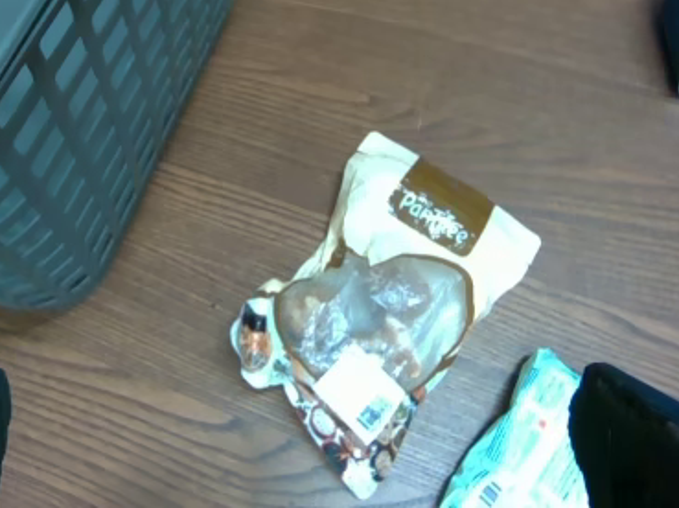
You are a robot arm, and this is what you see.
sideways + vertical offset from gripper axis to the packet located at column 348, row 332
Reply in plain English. The in-plane displacement from the gripper axis to the packet located at column 348, row 332 amounts to 1.7 inches to the right and 7.4 inches down.
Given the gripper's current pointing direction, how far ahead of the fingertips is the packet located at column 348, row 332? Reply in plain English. The approach-axis offset between the TCP and the packet located at column 348, row 332 is 9.2 inches.
